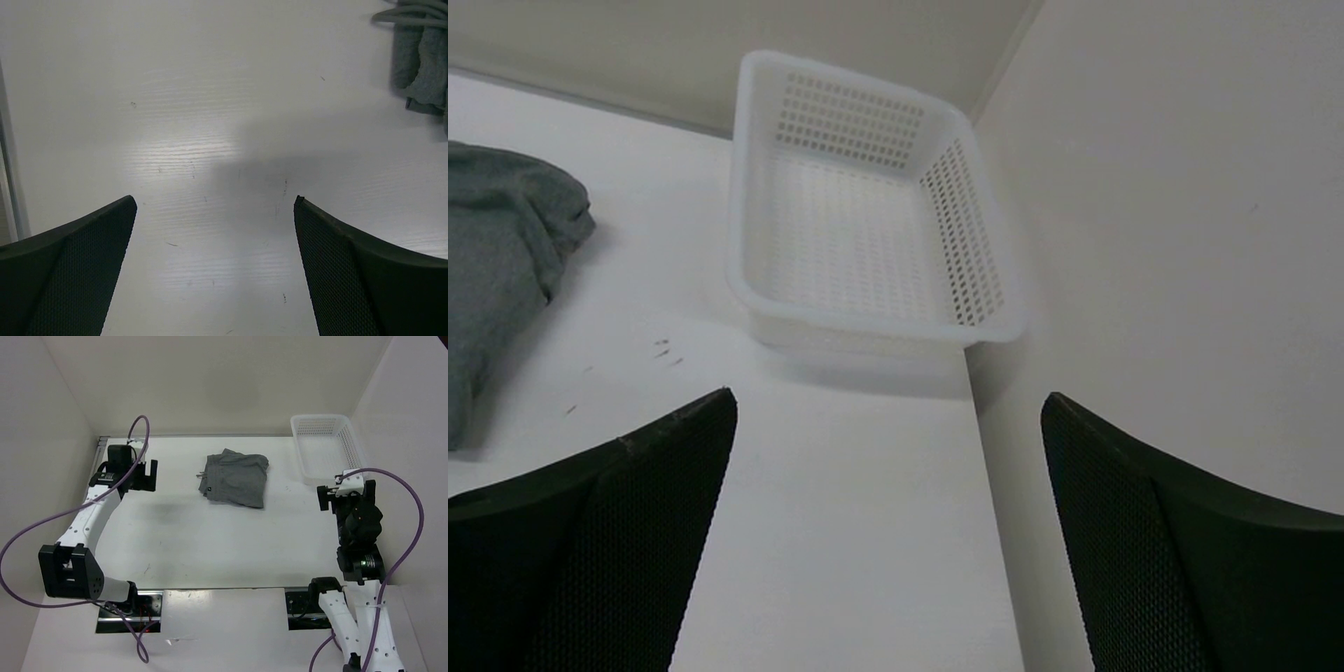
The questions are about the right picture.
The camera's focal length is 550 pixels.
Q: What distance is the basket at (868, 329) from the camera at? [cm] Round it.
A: Maybe 43 centimeters.
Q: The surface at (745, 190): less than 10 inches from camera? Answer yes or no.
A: no
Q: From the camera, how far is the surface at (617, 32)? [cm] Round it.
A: Looks like 55 centimeters.
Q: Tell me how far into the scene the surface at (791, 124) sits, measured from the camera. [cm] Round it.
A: It's roughly 63 centimeters from the lens.
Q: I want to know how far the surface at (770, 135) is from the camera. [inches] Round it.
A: The camera is 25 inches from the surface at (770, 135).
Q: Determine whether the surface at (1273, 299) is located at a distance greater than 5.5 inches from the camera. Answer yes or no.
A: yes
